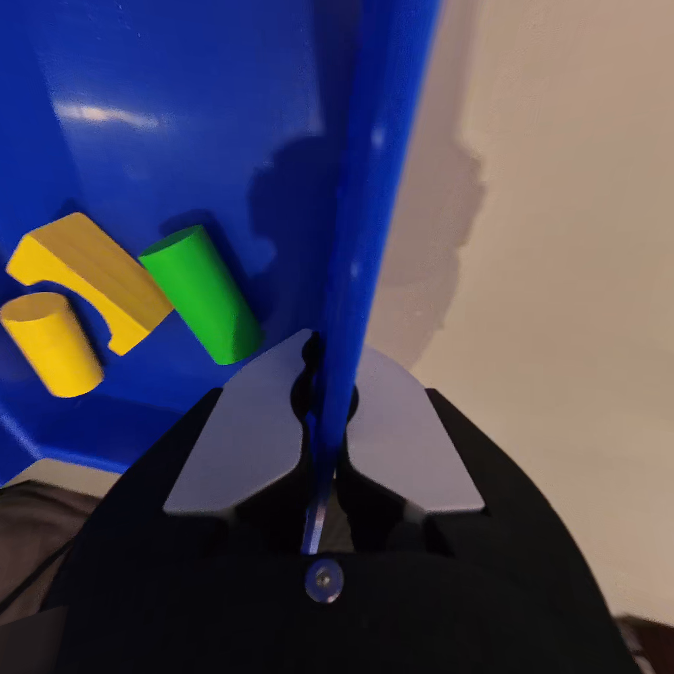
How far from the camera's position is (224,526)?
0.060 m

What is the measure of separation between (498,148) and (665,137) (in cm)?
5.2

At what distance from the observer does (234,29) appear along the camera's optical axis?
11.8 centimetres

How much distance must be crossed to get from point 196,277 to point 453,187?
0.111 m

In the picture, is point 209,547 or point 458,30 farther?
point 458,30

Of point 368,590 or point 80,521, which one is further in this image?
point 80,521

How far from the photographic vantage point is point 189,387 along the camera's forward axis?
22.1 cm

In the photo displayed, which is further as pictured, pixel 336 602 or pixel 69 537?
pixel 69 537

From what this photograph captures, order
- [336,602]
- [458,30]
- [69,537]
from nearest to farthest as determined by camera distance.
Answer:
[336,602] → [458,30] → [69,537]

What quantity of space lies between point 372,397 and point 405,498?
0.032 metres

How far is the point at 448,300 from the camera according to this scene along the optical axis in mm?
163

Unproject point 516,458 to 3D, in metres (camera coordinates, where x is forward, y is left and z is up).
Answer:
(0.226, -0.126, -0.087)

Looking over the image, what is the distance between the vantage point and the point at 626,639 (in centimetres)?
217.1

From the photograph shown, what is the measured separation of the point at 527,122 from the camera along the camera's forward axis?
119mm

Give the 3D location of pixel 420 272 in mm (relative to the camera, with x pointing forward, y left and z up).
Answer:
(156, -39, 29)

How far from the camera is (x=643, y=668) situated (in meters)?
2.168

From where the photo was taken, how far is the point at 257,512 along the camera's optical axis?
64mm

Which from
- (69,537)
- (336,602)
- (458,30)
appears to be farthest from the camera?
(69,537)

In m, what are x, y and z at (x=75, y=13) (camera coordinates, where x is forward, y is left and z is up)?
(0.119, 0.093, 0.113)

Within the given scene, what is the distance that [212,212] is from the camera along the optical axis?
15.4 centimetres

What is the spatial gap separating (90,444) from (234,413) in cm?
20.6

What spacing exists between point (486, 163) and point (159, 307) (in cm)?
16.3

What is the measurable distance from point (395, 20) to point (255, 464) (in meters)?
0.080
